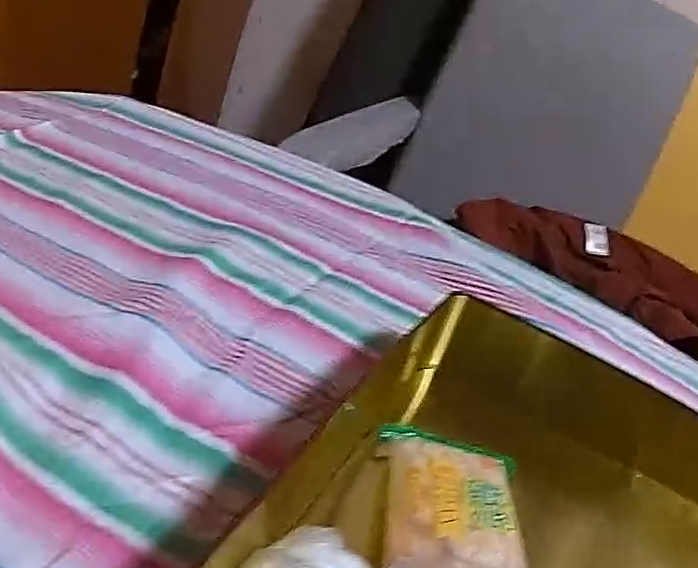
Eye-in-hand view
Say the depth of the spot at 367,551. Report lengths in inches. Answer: 8.7 inches
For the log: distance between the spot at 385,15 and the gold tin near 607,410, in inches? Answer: 37.7 inches
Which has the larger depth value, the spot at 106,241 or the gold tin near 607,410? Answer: the spot at 106,241
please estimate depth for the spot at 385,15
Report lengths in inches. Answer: 42.7 inches
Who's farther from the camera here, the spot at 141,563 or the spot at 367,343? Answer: the spot at 367,343
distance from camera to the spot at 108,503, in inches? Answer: 8.3 inches
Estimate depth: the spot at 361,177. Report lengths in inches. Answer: 42.6 inches
